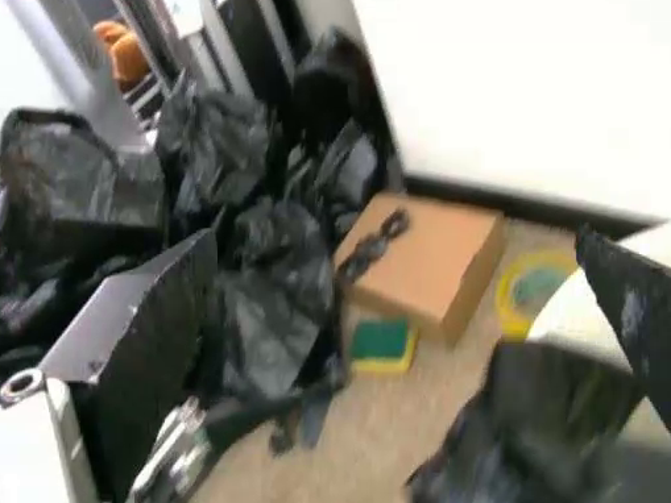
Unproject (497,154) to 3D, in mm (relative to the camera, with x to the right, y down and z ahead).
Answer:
(275, -123, 713)

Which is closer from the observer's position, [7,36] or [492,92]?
[492,92]

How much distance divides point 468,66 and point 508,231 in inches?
8.47

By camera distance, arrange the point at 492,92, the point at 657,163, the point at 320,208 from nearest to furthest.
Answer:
the point at 657,163 < the point at 492,92 < the point at 320,208

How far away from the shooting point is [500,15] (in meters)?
0.585

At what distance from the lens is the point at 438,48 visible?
69.8 centimetres

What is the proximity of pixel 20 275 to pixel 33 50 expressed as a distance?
28.94 inches

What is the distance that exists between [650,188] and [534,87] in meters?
0.182

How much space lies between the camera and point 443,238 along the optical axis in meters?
0.719

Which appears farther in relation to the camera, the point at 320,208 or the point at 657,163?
the point at 320,208

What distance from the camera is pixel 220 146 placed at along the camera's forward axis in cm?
95.6

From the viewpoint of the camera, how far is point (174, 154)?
2.934ft

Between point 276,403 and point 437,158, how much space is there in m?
0.464

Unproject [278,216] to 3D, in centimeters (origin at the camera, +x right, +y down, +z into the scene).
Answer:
(-11.7, -5.4, 88.9)

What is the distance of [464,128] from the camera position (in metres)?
0.745

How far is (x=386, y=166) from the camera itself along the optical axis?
99.8 cm

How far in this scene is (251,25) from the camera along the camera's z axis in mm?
1145
